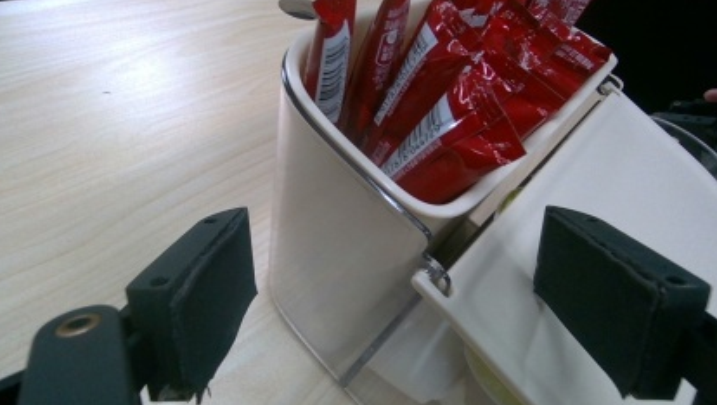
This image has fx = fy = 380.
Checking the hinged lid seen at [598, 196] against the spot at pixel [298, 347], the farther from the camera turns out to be the spot at pixel [298, 347].
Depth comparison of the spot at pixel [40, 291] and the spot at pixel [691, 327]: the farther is the spot at pixel [40, 291].
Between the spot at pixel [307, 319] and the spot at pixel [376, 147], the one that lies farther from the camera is the spot at pixel [307, 319].
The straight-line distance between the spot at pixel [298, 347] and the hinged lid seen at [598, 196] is 149mm.
